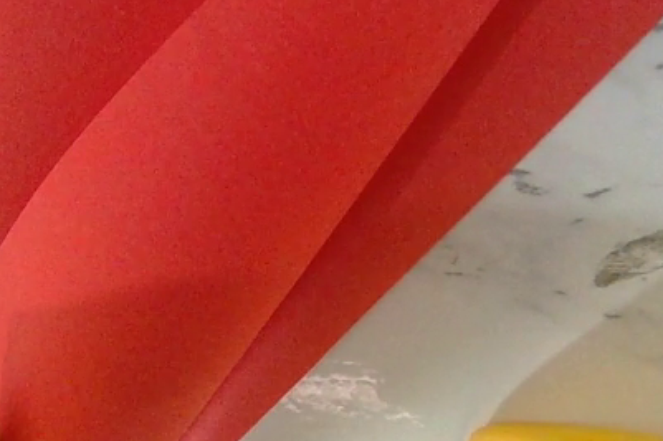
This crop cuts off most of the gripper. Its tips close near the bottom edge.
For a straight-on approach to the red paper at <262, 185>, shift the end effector 0.1 centimeters right and 4.0 centimeters up.
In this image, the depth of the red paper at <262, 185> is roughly 7.2 centimeters.
